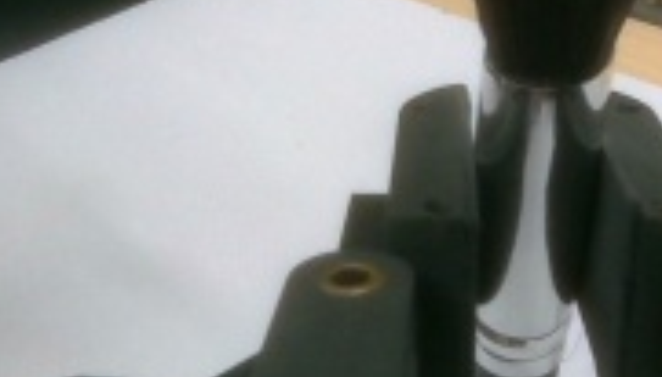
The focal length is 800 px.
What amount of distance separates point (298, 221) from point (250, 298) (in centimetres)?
4.9

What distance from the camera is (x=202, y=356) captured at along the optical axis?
335mm

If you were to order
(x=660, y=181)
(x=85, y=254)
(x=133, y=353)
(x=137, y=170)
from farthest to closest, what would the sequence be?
(x=137, y=170), (x=85, y=254), (x=133, y=353), (x=660, y=181)

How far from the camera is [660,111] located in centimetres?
41.2

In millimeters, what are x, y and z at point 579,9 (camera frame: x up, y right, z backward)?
(17, 24, -74)

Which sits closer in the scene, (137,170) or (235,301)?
(235,301)

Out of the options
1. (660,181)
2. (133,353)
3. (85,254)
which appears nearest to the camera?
(660,181)

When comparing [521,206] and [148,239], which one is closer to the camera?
[521,206]

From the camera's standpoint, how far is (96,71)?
52.8 cm

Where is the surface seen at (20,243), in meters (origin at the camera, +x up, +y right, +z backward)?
(-0.024, -0.145, -0.406)

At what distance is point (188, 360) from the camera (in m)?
0.33

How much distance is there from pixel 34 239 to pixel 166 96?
12.4 cm

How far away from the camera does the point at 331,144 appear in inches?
17.02

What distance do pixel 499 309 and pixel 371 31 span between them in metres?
0.44

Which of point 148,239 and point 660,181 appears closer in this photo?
point 660,181

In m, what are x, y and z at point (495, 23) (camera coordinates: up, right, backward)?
(0.017, 0.017, -0.079)

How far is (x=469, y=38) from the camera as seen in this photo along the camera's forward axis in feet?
1.64

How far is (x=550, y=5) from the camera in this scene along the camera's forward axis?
74 millimetres

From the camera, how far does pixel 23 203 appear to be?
1.416ft

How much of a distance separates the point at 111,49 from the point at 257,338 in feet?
0.94

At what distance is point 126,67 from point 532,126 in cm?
47.4

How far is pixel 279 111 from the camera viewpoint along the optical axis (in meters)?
0.46
